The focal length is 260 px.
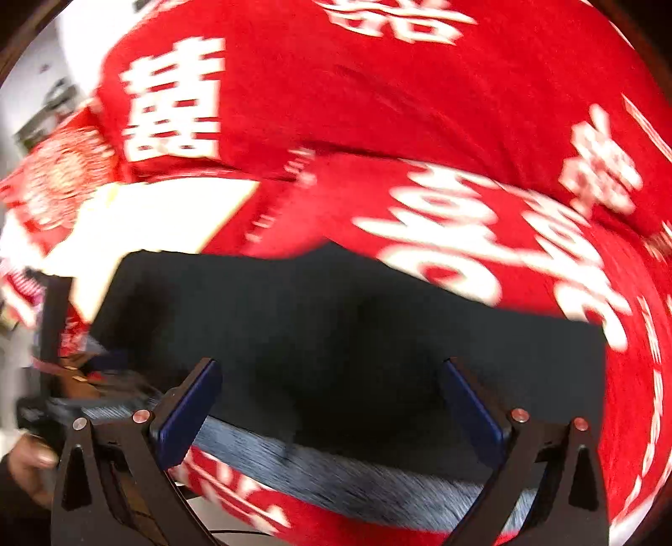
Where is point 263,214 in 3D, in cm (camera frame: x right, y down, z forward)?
(-10.5, -10.9, 38.1)

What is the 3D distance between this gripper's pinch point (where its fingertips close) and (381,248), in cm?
17.0

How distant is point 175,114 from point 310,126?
13.31 inches

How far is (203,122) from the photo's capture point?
418mm

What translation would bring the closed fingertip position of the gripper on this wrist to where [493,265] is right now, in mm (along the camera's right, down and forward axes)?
(173, -58, 108)

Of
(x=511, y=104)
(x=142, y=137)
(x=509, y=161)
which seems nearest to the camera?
(x=511, y=104)

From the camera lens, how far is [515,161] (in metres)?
0.304

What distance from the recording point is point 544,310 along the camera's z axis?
19.2 centimetres

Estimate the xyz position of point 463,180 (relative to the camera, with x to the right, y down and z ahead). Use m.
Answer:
(0.210, -0.166, 0.348)

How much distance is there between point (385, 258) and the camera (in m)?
0.262

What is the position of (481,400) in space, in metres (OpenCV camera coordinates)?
(0.055, 0.042, 0.076)

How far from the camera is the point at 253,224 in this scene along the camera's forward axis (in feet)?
1.196

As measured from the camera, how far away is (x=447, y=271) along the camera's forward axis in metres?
0.240

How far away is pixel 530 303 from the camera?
20.0cm

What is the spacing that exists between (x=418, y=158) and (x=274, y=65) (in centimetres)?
30.7

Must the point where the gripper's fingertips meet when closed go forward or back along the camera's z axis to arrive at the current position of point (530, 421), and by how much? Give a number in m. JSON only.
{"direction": "back", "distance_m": 0.072}

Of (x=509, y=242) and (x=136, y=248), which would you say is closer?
(x=509, y=242)

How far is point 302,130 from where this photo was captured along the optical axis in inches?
15.69

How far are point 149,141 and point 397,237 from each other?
2.112ft

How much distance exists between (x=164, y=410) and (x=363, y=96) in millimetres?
437

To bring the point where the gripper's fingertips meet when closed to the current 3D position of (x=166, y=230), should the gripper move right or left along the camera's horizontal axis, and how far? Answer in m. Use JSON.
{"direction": "left", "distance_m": 0.271}

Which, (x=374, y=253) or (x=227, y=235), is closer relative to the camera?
(x=374, y=253)

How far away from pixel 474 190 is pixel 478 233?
0.354ft

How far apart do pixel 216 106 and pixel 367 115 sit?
1.014ft

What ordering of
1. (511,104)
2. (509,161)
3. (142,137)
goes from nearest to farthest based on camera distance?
(511,104) < (509,161) < (142,137)

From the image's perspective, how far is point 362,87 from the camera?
1.027 ft

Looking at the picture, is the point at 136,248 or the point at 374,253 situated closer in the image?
the point at 374,253
